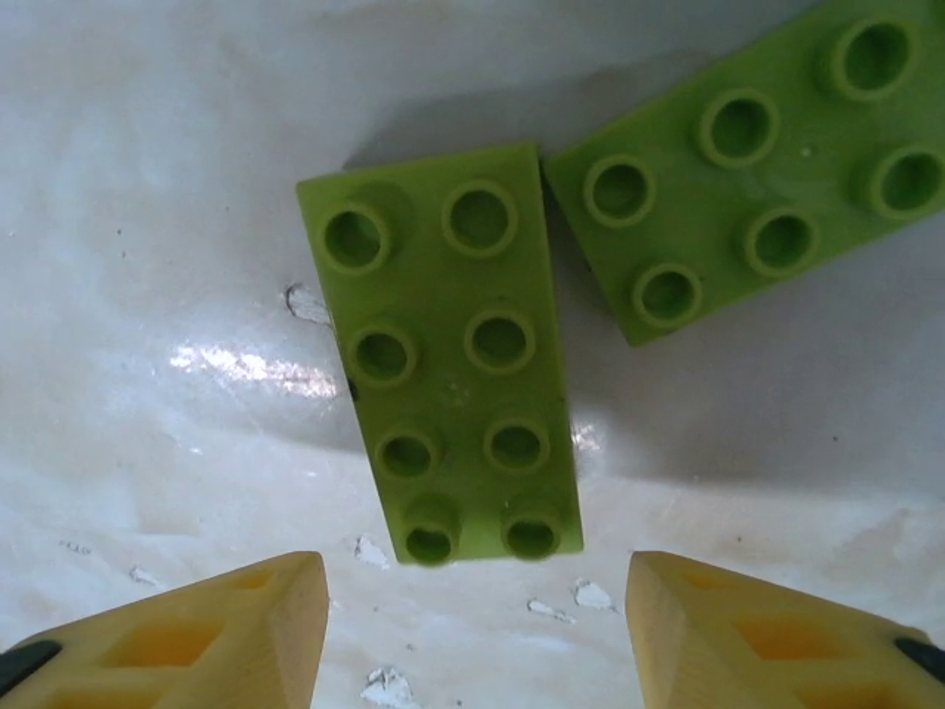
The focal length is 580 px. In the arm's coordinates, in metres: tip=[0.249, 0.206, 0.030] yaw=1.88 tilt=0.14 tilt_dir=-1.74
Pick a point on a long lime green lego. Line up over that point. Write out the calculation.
Long lime green lego: pixel (443, 355)
Spot straight below the gripper: (478, 569)
Gap right in the picture: about -0.005 m
Gap up in the picture: about 0.038 m
Picture right, in the arm's axes = (cos(yaw), sin(yaw)) = (cos(1.88), sin(1.88)) = (-0.304, 0.953)
Picture up, in the arm's axes = (-sin(yaw), cos(yaw)) = (-0.953, -0.304)
Move = gap right * picture right + gap up * picture up = -0.005 * (-0.304, 0.953) + 0.038 * (-0.953, -0.304) = (-0.035, -0.016) m
Target = tip + move = (0.249, 0.206) + (-0.035, -0.016) = (0.214, 0.190) m
Distance to move = sqrt((-0.035)^2 + (-0.016)^2) = 0.038 m
Lined up already (within 0.02 m)? 0.038 >= 0.02, so no
